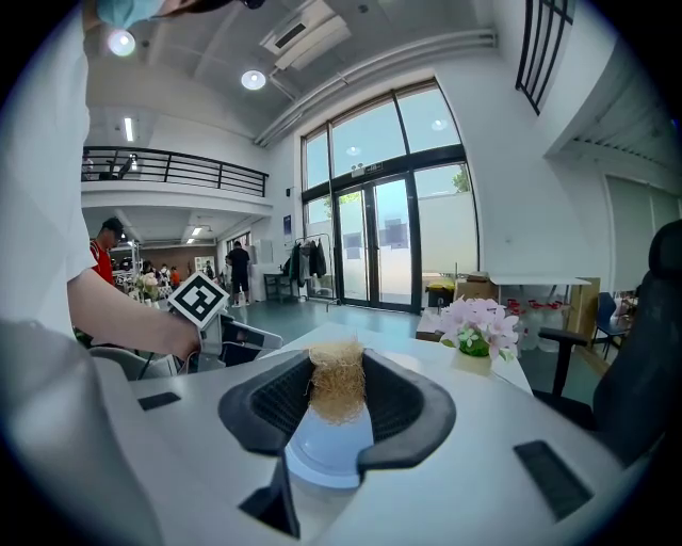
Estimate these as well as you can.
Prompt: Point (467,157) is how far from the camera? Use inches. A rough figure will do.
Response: about 67 in

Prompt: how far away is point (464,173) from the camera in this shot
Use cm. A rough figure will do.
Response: about 186 cm

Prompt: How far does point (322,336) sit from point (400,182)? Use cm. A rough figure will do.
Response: about 281 cm

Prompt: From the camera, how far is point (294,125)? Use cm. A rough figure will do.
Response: about 336 cm

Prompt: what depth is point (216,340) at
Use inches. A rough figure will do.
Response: about 7 in

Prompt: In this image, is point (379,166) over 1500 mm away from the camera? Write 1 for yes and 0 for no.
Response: 1

